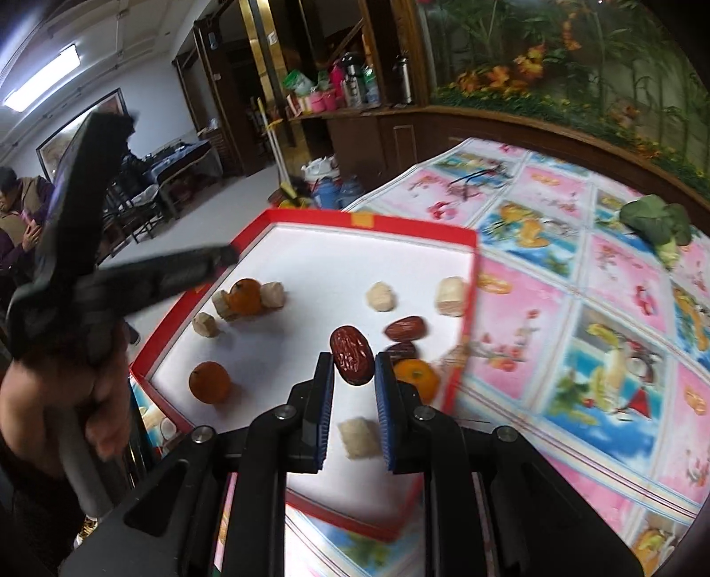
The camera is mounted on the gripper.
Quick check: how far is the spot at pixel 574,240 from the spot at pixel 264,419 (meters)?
0.360 meters
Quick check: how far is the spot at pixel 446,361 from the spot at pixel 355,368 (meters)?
0.080 meters
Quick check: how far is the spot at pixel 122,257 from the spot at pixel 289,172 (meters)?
2.530 meters
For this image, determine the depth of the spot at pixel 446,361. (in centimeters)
16.1 centimeters
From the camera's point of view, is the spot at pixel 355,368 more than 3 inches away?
yes
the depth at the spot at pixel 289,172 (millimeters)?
2006 millimeters
